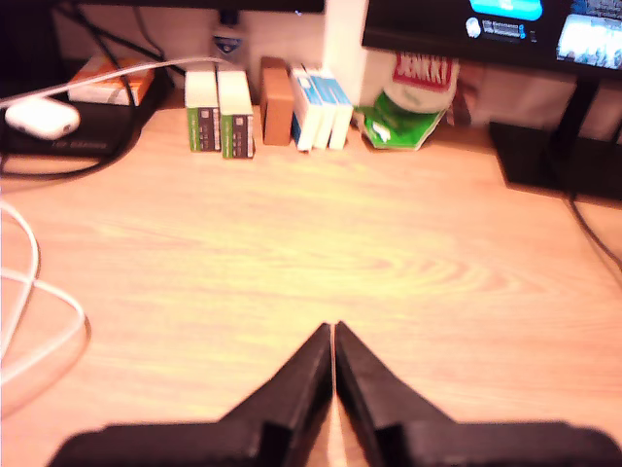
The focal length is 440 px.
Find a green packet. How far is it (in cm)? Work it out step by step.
Location: (398, 122)
Endpoints: (363, 115), (429, 135)
Size in pixels = √((429 - 363)² + (135 - 115)²) = 69 px
Actual size ≈ 8.6 cm
Depth = focal length · actual size / size in pixels = 440 · 8.6 / 69 = 54.8 cm
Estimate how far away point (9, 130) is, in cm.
41.5
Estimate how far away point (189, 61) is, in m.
0.518
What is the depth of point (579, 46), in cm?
42.3
